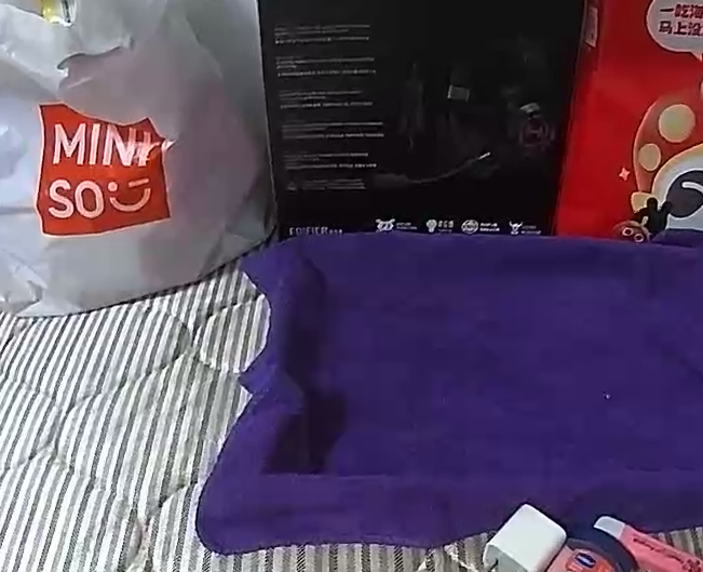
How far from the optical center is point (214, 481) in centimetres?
31.1

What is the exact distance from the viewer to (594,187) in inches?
17.84

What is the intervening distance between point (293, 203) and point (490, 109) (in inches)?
6.17

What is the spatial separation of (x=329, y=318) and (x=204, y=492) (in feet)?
0.495

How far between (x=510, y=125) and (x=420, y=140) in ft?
0.206

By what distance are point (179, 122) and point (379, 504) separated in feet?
0.790

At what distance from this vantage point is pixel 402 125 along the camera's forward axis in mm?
450

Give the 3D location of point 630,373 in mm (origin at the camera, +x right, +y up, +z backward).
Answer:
(174, -50, -387)

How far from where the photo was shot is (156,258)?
0.441 meters

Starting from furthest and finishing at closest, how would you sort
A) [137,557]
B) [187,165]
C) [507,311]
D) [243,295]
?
[243,295] > [507,311] > [187,165] > [137,557]

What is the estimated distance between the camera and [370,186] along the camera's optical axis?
47.9cm

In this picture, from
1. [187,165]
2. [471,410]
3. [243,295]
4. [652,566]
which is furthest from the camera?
[243,295]

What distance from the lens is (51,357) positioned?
16.97 inches

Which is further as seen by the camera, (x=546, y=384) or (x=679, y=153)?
(x=679, y=153)

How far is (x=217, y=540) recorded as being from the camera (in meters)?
0.304

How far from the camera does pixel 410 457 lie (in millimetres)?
342

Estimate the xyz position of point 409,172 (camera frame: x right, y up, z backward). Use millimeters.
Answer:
(41, 82, -471)

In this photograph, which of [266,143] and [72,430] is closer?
[72,430]

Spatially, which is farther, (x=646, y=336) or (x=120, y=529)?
(x=646, y=336)

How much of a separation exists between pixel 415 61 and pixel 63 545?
0.361m

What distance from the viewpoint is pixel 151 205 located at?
40.4cm

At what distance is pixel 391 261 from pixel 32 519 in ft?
0.919

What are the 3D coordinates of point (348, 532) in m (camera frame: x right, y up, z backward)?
(-0.002, -0.117, -0.301)
